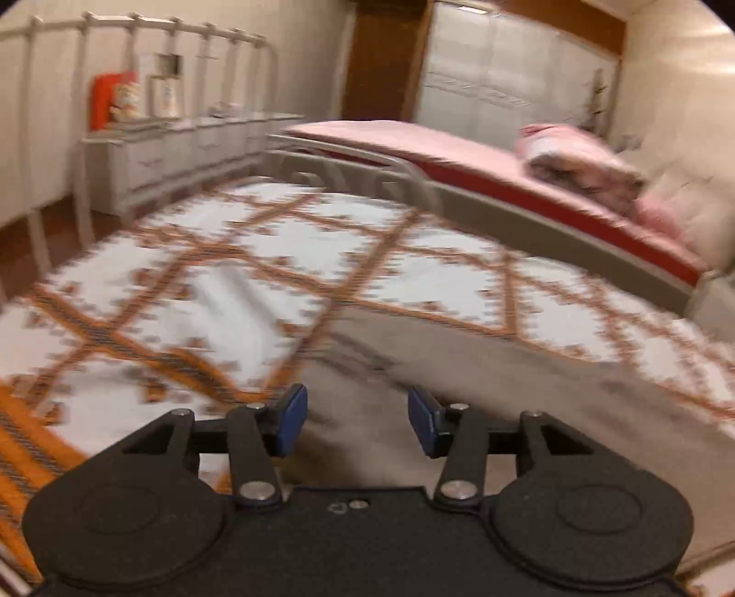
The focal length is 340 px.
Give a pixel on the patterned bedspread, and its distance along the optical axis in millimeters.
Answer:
(230, 257), 397 millimeters

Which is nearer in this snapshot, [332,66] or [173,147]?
[173,147]

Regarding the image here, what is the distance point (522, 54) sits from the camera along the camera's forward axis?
2.516 m

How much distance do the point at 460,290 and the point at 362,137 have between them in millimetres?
1028

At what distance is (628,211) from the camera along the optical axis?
1.042m

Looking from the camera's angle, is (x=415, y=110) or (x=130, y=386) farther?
(x=415, y=110)

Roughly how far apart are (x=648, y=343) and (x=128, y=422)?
0.686 metres

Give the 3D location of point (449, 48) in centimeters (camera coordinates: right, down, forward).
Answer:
(96.4, -283.7, 276.4)

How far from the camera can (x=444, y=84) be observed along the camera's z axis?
3.002 metres

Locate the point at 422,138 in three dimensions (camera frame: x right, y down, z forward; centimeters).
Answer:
(30.9, -85.2, 150.3)

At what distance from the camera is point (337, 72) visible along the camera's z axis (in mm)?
3459

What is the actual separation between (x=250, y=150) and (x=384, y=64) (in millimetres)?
2387

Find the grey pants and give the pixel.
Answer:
[459,368]

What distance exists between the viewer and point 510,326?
0.381 m

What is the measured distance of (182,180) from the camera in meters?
1.640

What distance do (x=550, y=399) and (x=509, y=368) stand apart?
0.158 feet

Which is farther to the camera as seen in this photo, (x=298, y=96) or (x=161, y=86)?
(x=298, y=96)

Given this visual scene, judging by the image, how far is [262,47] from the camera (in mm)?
2105

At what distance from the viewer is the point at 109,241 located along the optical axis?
1.277 feet
